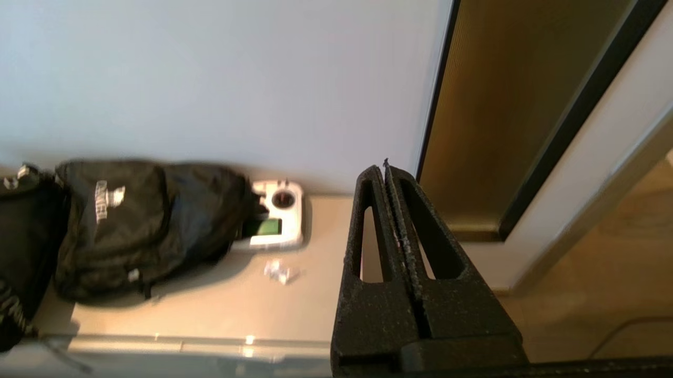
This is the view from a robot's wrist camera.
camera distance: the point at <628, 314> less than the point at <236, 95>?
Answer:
No
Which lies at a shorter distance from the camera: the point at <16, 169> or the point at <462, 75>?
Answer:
The point at <462, 75>
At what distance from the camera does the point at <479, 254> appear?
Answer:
109.2 centimetres
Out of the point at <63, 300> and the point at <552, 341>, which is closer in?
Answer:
The point at <63, 300>
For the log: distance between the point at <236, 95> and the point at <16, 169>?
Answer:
63.5 centimetres
